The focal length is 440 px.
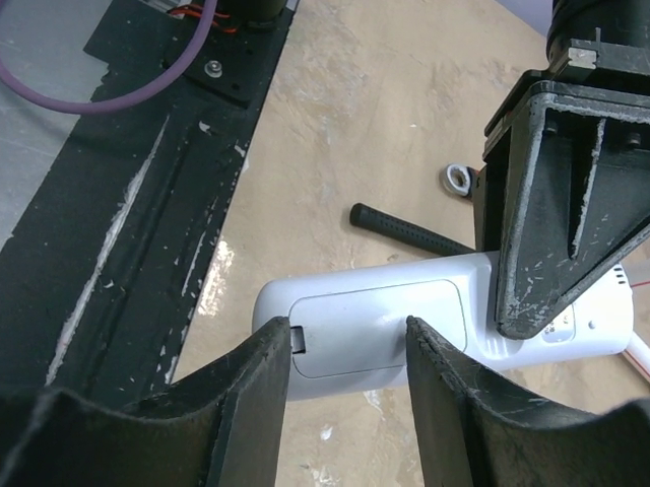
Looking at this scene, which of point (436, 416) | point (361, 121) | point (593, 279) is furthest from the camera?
point (361, 121)

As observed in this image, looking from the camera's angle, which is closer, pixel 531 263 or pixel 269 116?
pixel 531 263

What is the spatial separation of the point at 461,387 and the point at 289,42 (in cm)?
38.4

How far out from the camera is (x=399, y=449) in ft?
1.044

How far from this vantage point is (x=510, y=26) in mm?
585

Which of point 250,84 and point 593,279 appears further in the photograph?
point 250,84

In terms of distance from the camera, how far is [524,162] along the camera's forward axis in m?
0.145

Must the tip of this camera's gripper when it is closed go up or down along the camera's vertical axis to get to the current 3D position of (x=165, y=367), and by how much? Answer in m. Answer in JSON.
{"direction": "down", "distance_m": 0.047}

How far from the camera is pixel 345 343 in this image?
0.482 ft

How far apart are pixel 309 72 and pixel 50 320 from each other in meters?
0.281

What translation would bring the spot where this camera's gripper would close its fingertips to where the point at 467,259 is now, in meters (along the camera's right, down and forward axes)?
(0.044, -0.022, 0.011)

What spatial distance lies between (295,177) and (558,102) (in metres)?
0.238

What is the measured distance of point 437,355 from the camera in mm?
102

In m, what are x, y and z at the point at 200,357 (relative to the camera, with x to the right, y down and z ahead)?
(-0.078, 0.072, 0.282)

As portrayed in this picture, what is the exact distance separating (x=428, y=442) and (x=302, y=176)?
0.947 feet

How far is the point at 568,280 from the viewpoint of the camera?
145 mm

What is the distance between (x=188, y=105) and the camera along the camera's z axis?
338 millimetres

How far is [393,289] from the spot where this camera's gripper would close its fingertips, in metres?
0.020

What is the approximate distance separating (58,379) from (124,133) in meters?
0.161

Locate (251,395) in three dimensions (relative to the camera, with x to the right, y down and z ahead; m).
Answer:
(-0.013, 0.027, 0.079)

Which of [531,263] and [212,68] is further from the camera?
[212,68]

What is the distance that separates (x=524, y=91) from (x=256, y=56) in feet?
0.888

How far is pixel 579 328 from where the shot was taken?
149 millimetres

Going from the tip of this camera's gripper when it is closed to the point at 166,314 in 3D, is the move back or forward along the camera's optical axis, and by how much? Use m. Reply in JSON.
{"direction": "forward", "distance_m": 0.136}

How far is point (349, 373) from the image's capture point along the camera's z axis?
14.9 cm

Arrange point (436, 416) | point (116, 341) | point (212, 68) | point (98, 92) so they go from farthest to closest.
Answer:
point (212, 68)
point (98, 92)
point (116, 341)
point (436, 416)

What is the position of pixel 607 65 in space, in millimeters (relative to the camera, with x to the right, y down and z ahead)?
(94, -59, 140)
